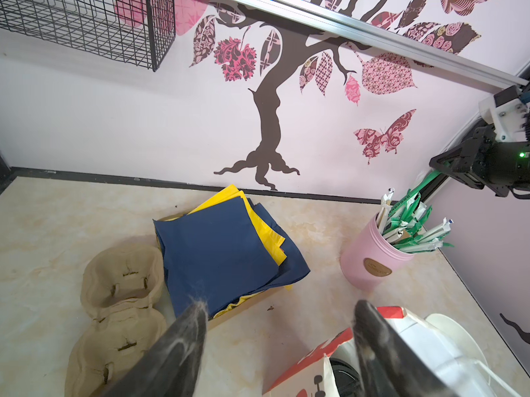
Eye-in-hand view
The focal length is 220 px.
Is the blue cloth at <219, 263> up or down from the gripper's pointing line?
Go down.

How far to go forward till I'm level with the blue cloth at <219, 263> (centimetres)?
I'd say 25.9 cm.

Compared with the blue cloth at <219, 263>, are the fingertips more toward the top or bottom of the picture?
The fingertips are closer to the bottom edge than the blue cloth at <219, 263>.

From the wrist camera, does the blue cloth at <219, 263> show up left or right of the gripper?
left

